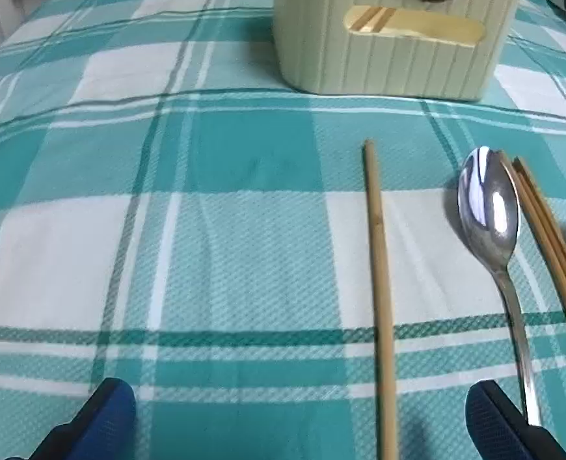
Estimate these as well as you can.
What's the depth of point (170, 130) in this frame? Reply in plain English. About 23.0 cm from the camera.
How far back from the lens is point (201, 220)? Reply in plain English. Estimated at 18.7 cm.
What's the distance from my viewpoint to point (490, 247)? Reply in plain English. Approximately 17.0 cm.
Could you tell me how far apart point (221, 441) and point (170, 130) really are? Reply in plain English. I get 17.6 cm.
Camera distance of point (221, 441)? Reply in plain English. The depth is 12.4 cm.
Quick sanity check: point (545, 12) more than 90 cm out from the camera? Reply YES or NO. NO
Depth-wise, point (45, 261) or point (417, 380): which comes first? Reply in plain English. It looks like point (417, 380) is nearer.
